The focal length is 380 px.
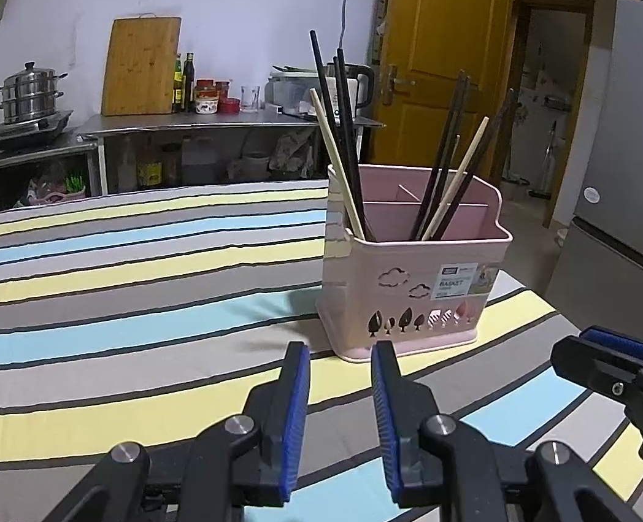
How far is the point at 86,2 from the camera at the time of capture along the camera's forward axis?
110.8cm

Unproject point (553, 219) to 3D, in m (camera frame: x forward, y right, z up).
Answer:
(2.840, 2.030, 0.361)

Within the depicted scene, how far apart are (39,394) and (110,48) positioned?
1.61 metres

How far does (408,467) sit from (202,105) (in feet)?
5.36

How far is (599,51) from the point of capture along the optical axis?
1.98 meters

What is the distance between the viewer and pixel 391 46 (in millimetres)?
1450

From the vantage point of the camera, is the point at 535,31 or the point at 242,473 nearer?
the point at 242,473

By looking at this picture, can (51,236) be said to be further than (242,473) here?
Yes

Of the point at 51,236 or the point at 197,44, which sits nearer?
the point at 51,236

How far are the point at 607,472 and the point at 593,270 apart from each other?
103.4 cm

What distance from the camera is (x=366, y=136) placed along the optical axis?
65.48 inches

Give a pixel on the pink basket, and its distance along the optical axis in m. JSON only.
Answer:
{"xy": [413, 268], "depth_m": 0.282}

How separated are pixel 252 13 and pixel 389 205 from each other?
5.400 ft

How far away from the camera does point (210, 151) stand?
1599 millimetres

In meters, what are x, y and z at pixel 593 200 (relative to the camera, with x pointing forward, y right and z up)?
(0.959, 0.862, 0.189)

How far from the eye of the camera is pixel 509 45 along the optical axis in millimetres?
2628

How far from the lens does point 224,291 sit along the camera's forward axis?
15.20 inches

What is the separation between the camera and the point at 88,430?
0.21 m
